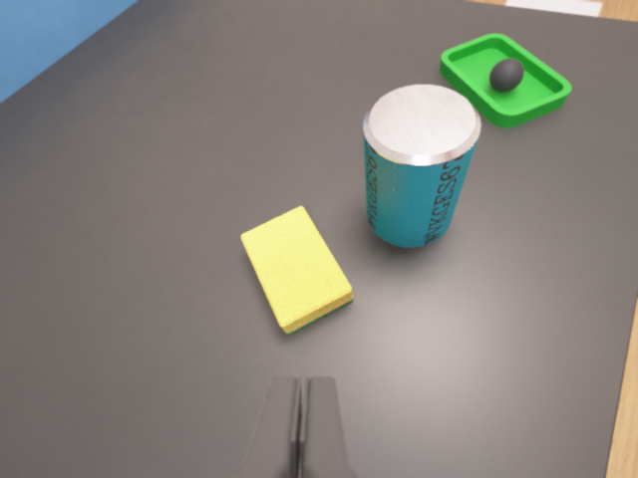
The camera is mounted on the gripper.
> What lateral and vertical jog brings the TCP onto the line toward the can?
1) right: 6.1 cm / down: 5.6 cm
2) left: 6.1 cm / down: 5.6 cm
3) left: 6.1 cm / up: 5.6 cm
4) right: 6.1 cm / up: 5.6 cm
4
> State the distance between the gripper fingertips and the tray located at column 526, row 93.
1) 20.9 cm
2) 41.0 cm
2
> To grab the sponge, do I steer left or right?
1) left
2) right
1
